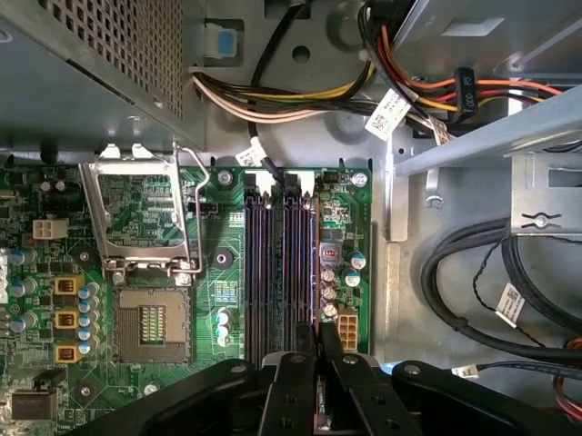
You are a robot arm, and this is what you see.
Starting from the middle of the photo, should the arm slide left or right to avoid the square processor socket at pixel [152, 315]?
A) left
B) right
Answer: B
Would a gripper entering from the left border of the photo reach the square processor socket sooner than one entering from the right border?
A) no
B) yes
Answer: B
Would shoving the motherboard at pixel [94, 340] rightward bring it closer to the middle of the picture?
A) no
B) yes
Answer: B
